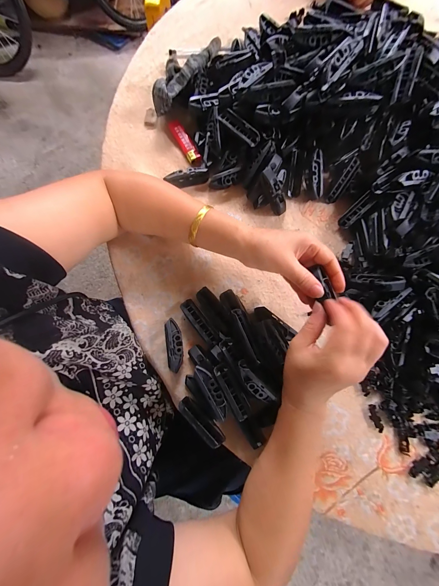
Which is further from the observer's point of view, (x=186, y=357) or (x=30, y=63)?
(x=30, y=63)

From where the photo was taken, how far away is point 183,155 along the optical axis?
1.242 ft

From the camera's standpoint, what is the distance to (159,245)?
0.352 metres

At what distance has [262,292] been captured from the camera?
1.134ft

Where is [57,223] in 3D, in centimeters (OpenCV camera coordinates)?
(-16.9, -7.2, 24.2)

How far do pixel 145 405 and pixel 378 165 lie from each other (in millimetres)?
498

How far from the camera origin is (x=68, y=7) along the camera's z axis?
1.213 m

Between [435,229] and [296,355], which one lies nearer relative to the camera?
[296,355]

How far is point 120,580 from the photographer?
0.624ft

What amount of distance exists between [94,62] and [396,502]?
82.99 inches

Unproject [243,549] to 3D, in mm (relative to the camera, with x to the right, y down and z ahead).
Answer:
(26, 284, 256)

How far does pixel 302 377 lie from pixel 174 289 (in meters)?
0.207

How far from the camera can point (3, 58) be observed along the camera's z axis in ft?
4.039

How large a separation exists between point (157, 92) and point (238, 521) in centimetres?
59.1

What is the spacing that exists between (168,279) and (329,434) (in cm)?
31.0

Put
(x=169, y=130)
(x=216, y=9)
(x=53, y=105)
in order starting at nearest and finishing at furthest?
1. (x=169, y=130)
2. (x=216, y=9)
3. (x=53, y=105)

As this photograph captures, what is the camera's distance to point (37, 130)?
1.177 metres

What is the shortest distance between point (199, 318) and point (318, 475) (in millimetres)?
256

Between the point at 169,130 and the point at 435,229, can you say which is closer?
the point at 435,229

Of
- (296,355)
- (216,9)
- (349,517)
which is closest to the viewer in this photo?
(296,355)

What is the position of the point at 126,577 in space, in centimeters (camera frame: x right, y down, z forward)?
(-7.7, 23.7, 19.3)

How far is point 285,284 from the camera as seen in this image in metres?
0.351

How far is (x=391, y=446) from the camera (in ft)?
1.011
